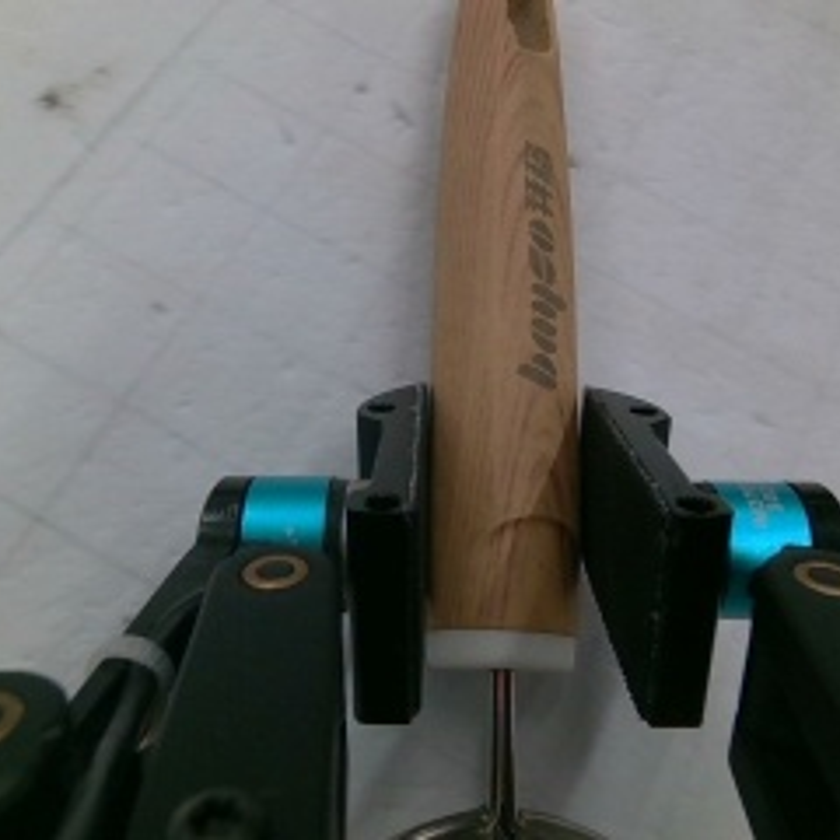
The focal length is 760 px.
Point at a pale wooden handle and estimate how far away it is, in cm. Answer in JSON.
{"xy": [502, 474], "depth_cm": 8.6}
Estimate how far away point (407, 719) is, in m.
0.076
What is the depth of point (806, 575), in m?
0.067
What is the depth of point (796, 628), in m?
0.061
